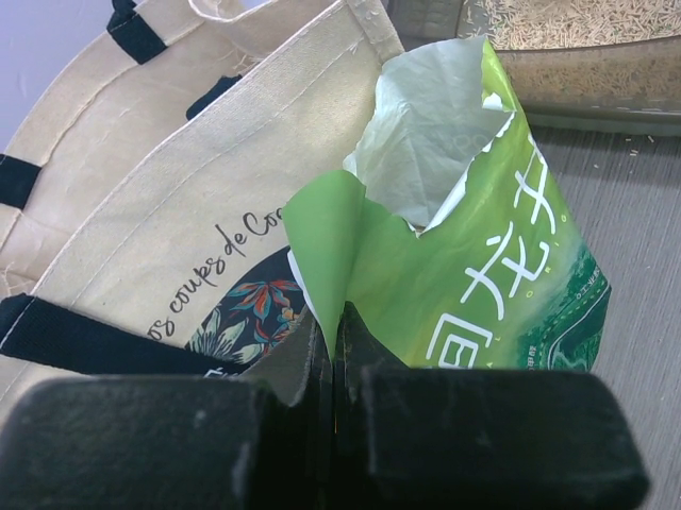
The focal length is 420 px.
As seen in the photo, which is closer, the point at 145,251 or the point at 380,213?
the point at 380,213

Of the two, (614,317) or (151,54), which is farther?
(614,317)

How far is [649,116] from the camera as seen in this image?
11.04 inches

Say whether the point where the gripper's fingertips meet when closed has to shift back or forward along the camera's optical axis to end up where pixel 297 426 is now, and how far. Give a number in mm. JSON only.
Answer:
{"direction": "back", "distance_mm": 101}

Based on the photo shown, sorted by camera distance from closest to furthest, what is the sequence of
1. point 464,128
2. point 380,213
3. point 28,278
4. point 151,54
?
point 380,213 → point 464,128 → point 151,54 → point 28,278

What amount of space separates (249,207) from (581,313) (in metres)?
0.198

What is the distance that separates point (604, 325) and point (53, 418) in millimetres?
370

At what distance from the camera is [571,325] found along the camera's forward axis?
228mm

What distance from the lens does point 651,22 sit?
339 millimetres

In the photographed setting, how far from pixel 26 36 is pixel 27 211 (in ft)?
0.536

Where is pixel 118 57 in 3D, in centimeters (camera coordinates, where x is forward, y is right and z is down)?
(30.2, -16.3, -14.6)

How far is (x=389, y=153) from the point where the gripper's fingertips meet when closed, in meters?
0.083

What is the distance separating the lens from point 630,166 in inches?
13.21

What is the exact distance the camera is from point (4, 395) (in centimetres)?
24.4

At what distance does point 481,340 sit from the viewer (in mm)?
200

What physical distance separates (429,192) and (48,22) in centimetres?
39.8

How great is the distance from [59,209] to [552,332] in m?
0.376

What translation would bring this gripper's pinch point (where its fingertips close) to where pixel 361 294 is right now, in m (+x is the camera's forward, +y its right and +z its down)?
(0.005, 0.011, -0.004)

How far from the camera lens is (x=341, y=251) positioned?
11.9cm

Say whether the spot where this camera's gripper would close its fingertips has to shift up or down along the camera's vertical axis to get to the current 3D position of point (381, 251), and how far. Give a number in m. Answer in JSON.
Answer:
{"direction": "up", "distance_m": 0.020}

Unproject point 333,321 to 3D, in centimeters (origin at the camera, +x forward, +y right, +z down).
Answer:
(11.4, -0.2, 1.7)

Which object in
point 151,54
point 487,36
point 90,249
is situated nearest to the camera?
point 90,249

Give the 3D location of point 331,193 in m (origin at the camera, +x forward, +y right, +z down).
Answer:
(0.121, -0.003, -0.018)

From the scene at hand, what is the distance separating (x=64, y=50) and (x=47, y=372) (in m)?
0.308

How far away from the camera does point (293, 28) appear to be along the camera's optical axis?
0.200 meters

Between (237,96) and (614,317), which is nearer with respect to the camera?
(237,96)

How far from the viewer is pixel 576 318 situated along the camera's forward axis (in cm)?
22.7
